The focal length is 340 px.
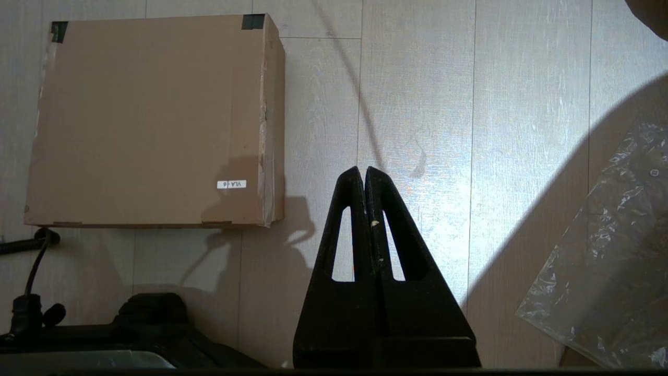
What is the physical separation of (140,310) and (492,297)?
0.59 meters

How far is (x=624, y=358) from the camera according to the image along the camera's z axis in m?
0.60

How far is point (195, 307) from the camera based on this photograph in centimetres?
61.6

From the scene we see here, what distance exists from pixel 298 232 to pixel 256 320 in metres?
0.17

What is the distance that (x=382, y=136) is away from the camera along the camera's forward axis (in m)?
0.62

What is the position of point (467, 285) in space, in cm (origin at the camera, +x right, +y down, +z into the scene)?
(23.9, 17.4, 60.9)

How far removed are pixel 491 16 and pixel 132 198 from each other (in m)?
0.67

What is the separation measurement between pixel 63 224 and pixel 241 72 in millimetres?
328

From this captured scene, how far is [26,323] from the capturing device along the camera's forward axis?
15.88 inches

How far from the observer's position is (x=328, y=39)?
629mm

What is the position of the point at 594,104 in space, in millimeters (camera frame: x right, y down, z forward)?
(475, -155, 610)

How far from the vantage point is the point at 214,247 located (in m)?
0.62

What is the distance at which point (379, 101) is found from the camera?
2.040ft

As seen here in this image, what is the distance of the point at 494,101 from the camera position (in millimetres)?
613

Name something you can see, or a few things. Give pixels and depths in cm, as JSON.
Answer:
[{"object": "shoebox", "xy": [152, 120], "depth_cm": 48.1}]
